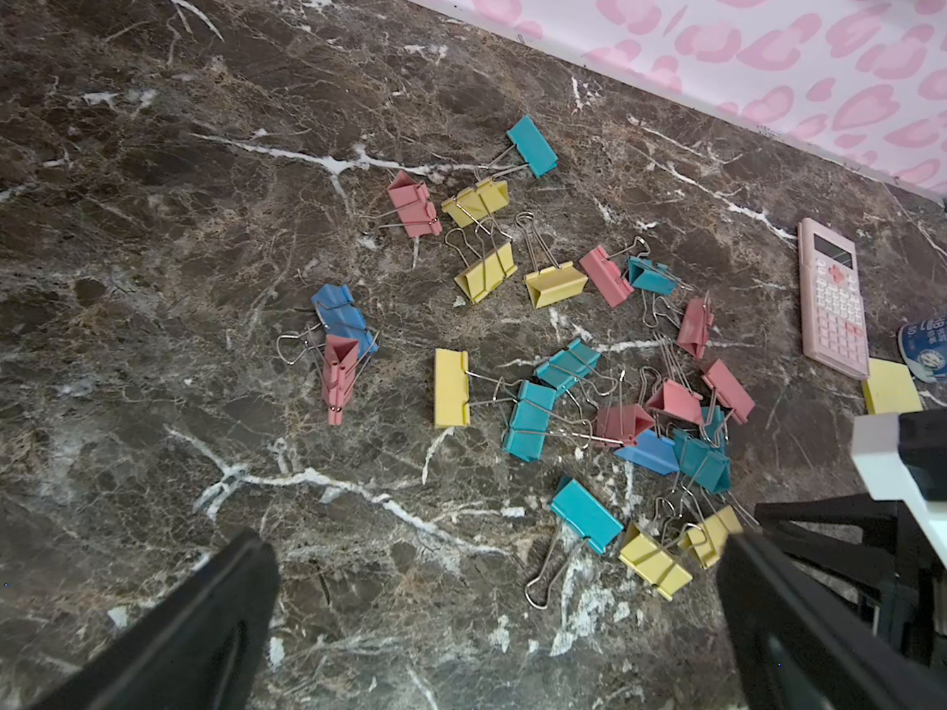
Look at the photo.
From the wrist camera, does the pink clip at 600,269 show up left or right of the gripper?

right

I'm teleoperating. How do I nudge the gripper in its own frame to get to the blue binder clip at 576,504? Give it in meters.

0.058 m to the right; 0.203 m down; 0.182 m forward

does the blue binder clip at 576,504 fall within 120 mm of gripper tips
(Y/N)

N

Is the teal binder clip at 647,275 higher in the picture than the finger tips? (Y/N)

Y

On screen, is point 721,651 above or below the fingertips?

below

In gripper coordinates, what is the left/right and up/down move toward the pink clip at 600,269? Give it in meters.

0.092 m to the right; 0.090 m down

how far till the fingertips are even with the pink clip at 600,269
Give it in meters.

0.324 m

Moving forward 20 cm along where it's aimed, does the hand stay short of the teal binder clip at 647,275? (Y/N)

Y

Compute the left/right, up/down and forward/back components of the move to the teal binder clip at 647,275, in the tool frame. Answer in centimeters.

13.6 cm to the right; 9.8 cm down; 32.7 cm forward

